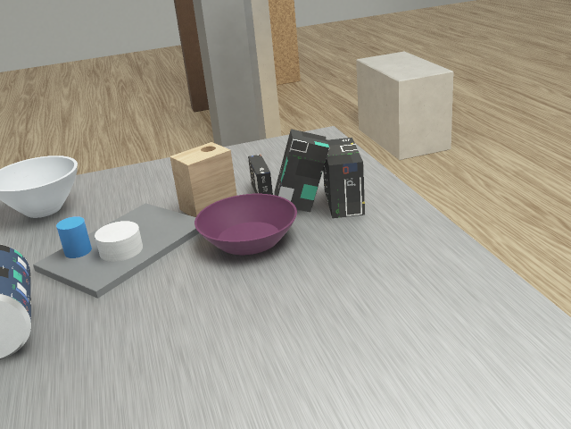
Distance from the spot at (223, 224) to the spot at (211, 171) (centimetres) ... 7.5
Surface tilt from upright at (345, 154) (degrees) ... 90
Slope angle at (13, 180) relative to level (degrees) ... 61
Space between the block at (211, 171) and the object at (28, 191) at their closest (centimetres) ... 14.4
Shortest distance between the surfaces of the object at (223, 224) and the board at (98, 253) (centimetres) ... 1.6
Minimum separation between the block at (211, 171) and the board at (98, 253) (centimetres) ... 0.7
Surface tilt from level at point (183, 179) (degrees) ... 90
